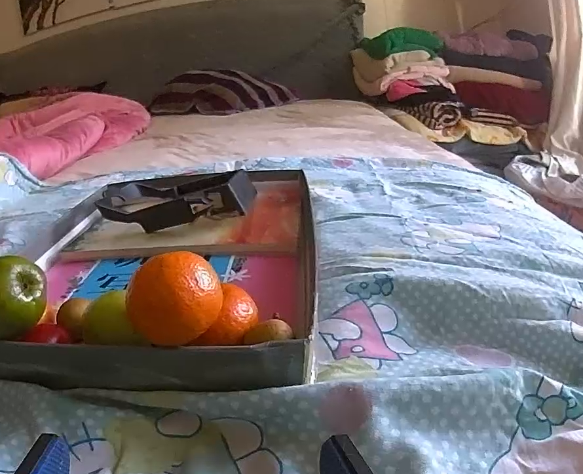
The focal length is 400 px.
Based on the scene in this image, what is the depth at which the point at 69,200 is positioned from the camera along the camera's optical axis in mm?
507

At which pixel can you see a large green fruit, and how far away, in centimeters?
[6, 297], 15.6 centimeters

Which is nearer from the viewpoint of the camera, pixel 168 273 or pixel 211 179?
pixel 168 273

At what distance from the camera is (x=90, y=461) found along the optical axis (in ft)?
0.46

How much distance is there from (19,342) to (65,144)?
0.78 m

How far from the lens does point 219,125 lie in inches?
45.77

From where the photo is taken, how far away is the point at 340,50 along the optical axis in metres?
2.00

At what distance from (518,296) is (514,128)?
1.65m

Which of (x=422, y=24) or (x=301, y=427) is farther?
(x=422, y=24)

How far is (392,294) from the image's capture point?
248mm

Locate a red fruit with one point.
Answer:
(46, 334)

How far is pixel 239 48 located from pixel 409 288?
203.8 centimetres

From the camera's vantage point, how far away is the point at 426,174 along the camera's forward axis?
545 millimetres

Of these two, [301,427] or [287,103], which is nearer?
[301,427]

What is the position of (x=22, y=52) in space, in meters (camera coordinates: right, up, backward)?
(-1.495, 1.249, -1.893)

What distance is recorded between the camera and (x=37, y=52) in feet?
6.24

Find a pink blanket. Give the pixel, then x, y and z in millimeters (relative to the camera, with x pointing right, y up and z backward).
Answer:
[61,137], at (-514, 262, -823)

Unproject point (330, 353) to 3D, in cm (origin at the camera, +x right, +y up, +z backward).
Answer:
(2.2, -6.0, -20.7)

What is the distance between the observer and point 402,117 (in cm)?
157.4

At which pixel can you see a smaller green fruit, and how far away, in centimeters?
(107, 316), 17.2 centimeters

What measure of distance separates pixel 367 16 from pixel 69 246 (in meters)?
2.35

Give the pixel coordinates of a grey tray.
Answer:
[128, 373]
